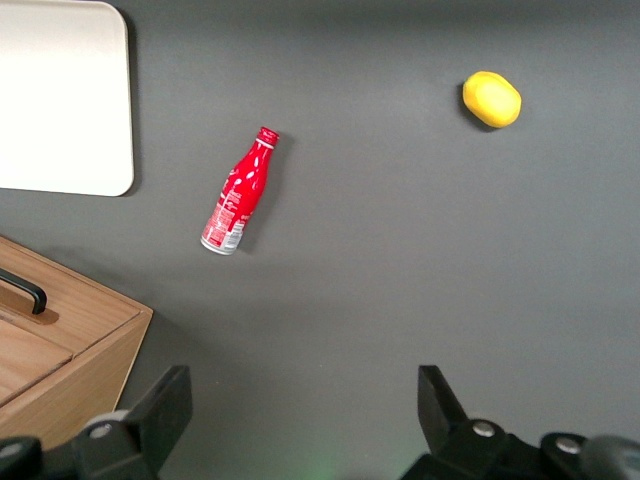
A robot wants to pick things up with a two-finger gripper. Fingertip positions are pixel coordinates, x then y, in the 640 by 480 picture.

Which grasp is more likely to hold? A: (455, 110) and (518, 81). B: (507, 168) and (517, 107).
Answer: A

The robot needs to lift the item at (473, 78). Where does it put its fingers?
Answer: [[468, 121], [509, 79]]

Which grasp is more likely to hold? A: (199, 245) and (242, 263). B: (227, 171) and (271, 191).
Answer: B

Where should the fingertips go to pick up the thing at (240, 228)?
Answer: [[223, 179], [267, 202]]

